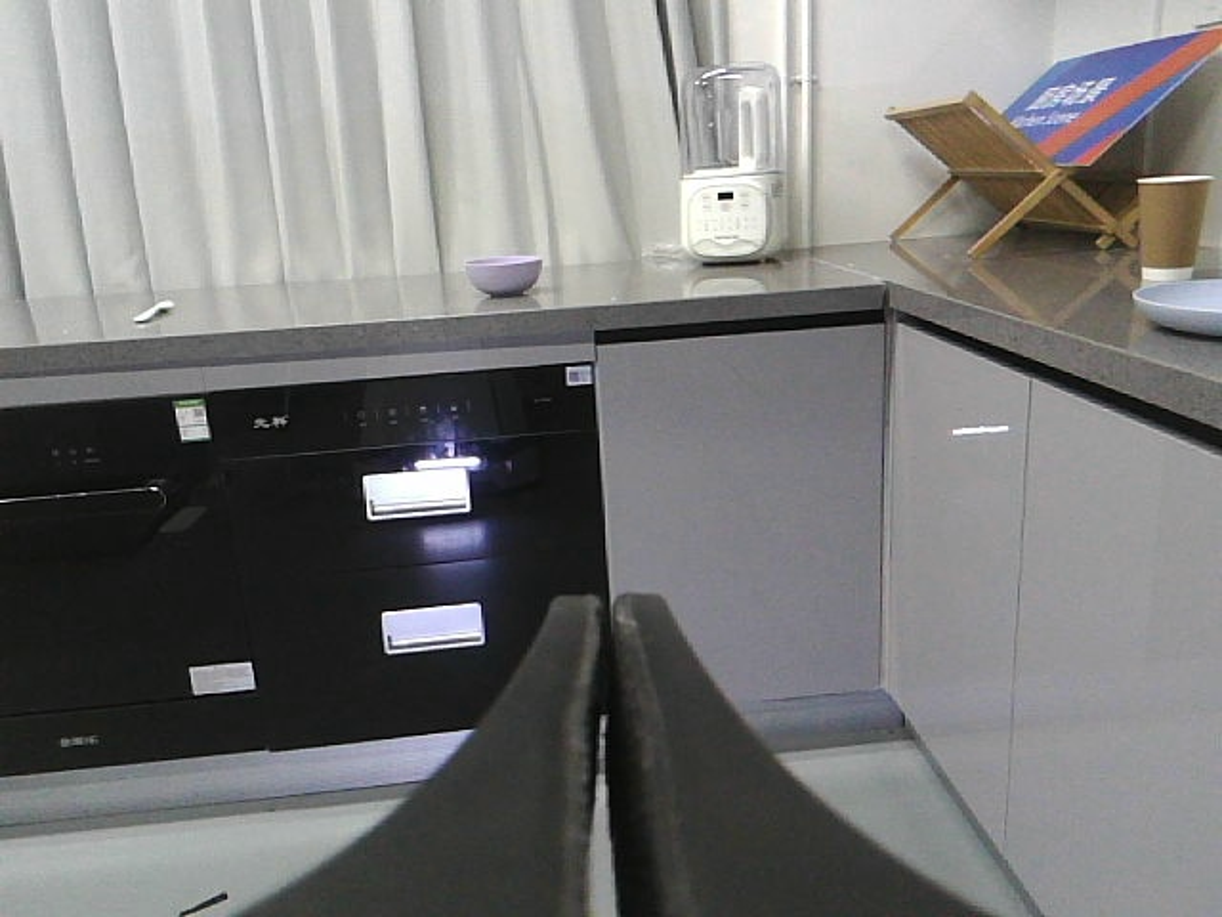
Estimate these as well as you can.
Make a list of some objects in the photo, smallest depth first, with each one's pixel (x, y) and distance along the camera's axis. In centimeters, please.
- brown paper cup: [1171, 207]; 121.0 cm
- small white object: [191, 417]; 144.7 cm
- small white object: [575, 375]; 147.8 cm
- purple bowl: [495, 276]; 155.1 cm
- small white object: [230, 677]; 157.3 cm
- small white object: [459, 625]; 158.4 cm
- blue and orange book: [1077, 109]; 169.9 cm
- wooden book stand: [970, 138]; 170.0 cm
- white blender: [734, 207]; 177.6 cm

